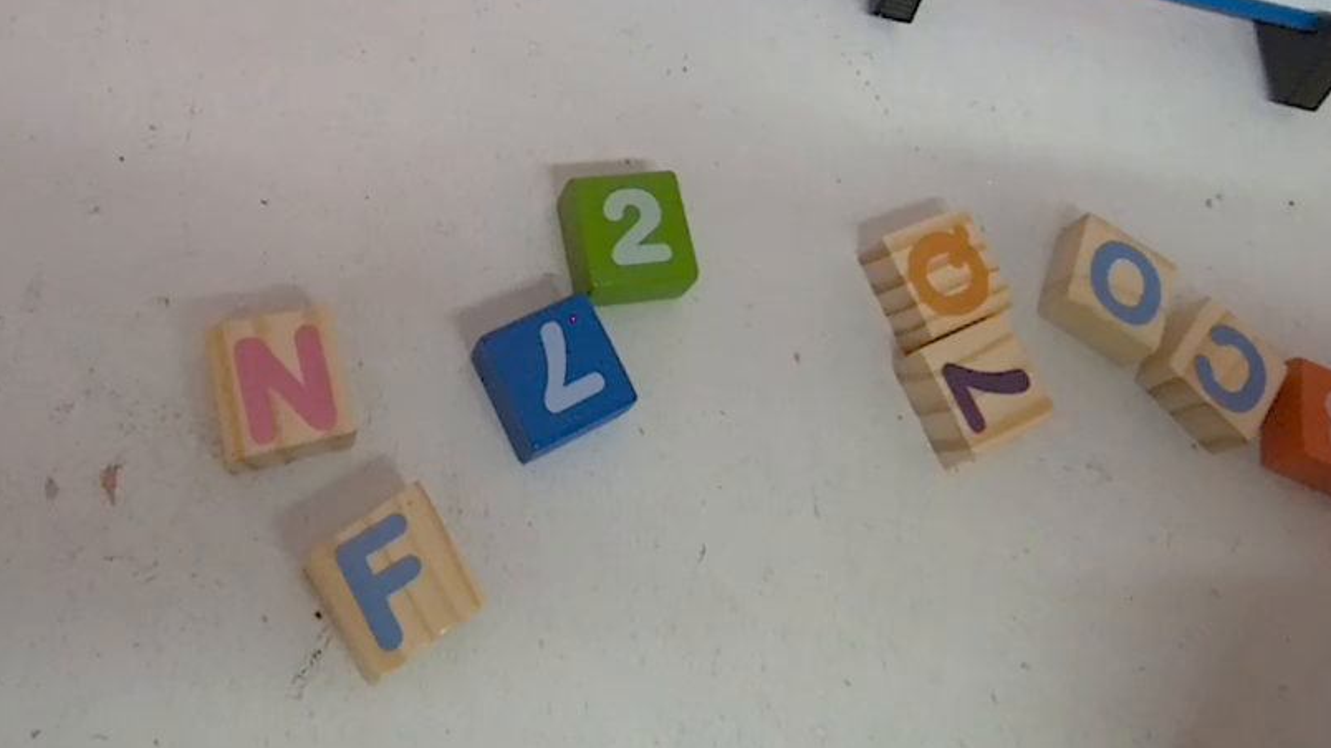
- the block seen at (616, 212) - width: 33mm
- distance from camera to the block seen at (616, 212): 285mm
